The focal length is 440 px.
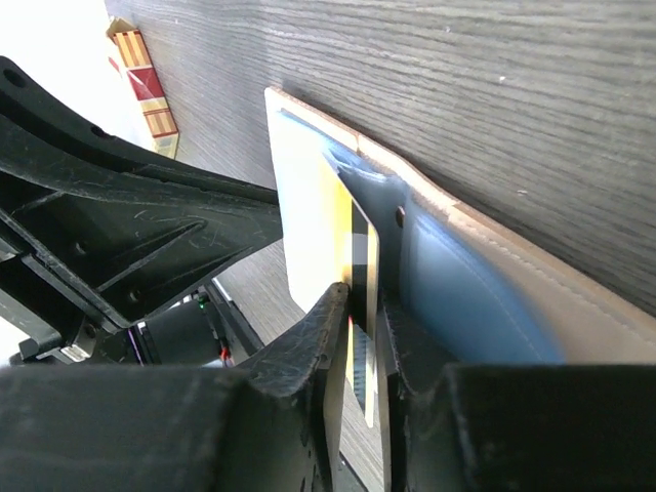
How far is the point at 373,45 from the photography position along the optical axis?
0.391 ft

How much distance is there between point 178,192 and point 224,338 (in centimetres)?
26.3

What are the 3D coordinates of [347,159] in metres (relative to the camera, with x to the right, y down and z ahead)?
(0.007, -0.027, 0.137)

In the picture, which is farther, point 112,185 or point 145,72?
point 145,72

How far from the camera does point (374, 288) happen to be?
0.435 feet

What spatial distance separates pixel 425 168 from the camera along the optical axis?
0.380ft

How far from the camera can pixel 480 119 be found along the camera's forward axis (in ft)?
0.311

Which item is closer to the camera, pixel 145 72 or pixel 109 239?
pixel 109 239

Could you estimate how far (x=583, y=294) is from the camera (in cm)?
8.0

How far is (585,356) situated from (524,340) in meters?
0.013

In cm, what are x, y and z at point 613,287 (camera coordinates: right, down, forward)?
(5.4, 0.8, 7.9)

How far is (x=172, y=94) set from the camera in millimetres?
341

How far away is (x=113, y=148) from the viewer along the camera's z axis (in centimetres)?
18.4

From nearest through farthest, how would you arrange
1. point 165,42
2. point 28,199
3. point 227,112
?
point 28,199 → point 227,112 → point 165,42

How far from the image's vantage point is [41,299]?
0.176 meters

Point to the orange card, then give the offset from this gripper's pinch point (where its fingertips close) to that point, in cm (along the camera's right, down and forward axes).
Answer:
[337,236], offset (-0.7, -2.1, 0.2)

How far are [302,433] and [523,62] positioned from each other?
77 millimetres

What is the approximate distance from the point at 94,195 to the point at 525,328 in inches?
5.77
